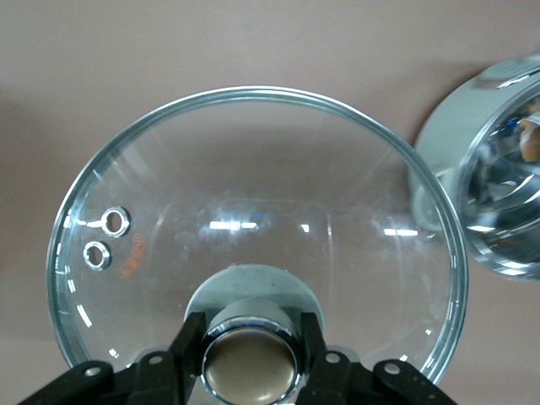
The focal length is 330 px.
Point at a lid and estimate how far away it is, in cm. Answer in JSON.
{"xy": [312, 196], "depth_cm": 40.3}
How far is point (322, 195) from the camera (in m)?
0.401
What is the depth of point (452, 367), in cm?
59.7
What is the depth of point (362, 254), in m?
0.427
